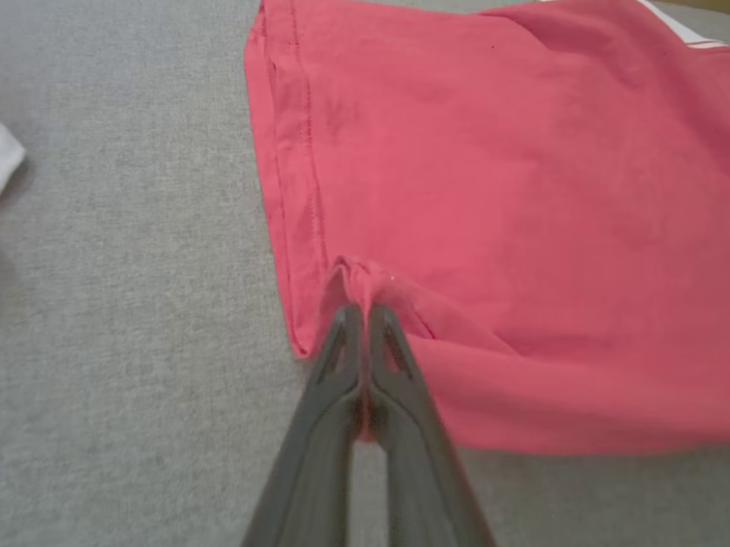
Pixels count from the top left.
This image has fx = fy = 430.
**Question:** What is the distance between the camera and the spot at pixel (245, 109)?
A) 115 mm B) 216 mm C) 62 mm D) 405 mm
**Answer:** B

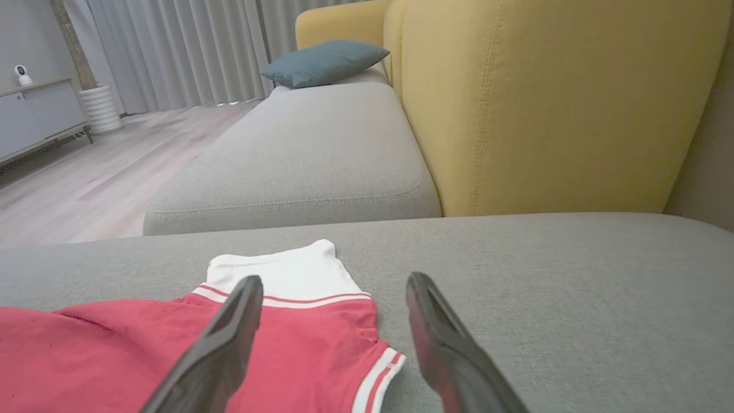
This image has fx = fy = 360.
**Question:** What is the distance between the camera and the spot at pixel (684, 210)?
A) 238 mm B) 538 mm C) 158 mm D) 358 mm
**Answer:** B

